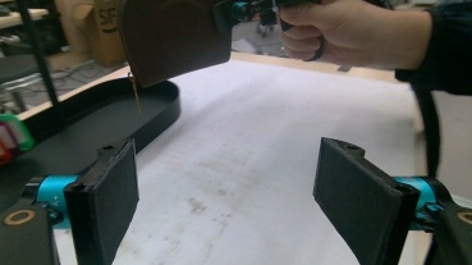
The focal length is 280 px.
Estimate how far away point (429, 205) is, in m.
0.07
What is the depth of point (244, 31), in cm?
329.1
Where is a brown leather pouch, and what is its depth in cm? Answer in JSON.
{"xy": [177, 44], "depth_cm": 25.2}
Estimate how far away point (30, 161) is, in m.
0.33
